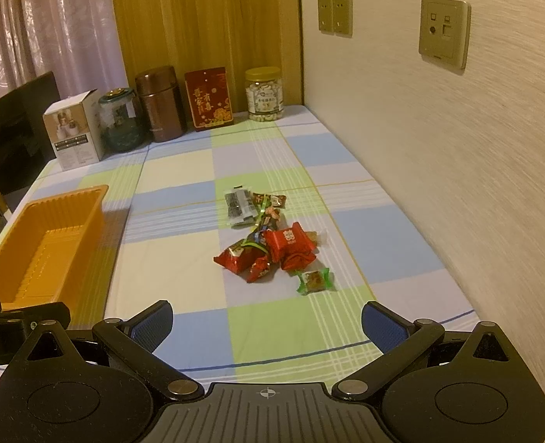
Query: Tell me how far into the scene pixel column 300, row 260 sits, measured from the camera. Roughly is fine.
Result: 0.36 m
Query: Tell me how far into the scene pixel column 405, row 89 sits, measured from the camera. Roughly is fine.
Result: 0.37 m
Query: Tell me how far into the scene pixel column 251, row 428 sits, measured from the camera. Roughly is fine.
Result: 0.04 m
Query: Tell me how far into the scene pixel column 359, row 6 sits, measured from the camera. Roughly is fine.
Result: 0.40 m
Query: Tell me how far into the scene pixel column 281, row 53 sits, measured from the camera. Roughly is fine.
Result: 0.74 m
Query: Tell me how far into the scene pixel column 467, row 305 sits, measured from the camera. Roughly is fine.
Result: 0.30 m
